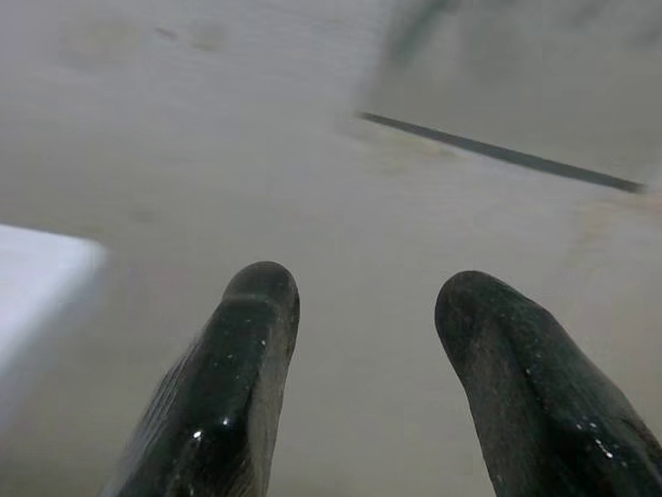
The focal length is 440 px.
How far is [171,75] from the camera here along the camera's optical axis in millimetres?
406

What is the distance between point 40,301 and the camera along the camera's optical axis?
29.8 centimetres

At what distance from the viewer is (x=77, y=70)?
405 mm

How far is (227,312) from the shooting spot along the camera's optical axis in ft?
0.24

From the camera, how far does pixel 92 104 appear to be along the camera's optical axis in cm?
42.0

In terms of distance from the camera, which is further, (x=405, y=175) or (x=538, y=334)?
(x=405, y=175)

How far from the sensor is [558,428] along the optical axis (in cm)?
5.6

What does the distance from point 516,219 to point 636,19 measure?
0.20 metres

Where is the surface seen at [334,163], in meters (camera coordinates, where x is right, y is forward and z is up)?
(0.004, 0.443, 0.085)

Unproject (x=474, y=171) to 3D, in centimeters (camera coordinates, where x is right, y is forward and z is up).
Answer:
(14.6, 44.1, 7.8)

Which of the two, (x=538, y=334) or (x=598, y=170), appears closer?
(x=538, y=334)

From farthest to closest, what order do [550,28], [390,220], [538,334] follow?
1. [390,220]
2. [550,28]
3. [538,334]

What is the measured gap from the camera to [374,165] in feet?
1.45

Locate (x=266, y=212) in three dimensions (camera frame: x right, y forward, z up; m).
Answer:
(-0.069, 0.470, 0.038)

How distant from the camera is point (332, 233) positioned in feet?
1.57

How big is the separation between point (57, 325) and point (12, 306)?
0.118 ft

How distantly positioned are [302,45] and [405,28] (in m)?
0.09

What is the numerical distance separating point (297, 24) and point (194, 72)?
0.10 metres

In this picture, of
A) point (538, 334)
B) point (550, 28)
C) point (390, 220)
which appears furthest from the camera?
point (390, 220)

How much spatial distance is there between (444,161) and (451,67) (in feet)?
0.29

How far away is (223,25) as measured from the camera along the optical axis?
38.6 centimetres

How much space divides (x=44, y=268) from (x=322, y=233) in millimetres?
256
